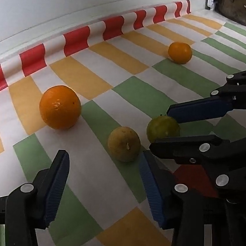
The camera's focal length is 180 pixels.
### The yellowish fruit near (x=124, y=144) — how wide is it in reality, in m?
0.027 m

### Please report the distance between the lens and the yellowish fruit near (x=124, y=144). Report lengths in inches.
5.2 in

